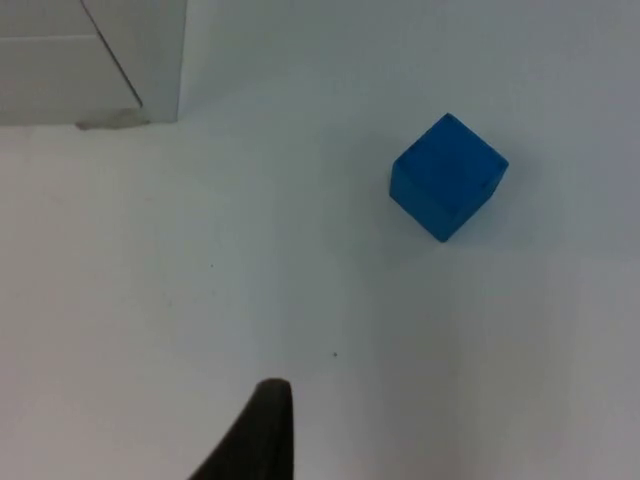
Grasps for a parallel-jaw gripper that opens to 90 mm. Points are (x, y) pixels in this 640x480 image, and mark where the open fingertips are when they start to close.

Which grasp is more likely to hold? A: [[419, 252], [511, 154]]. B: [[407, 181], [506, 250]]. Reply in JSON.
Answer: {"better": "A", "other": "finger_hits_object"}

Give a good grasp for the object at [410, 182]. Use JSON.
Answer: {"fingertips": [[375, 168], [514, 200]]}

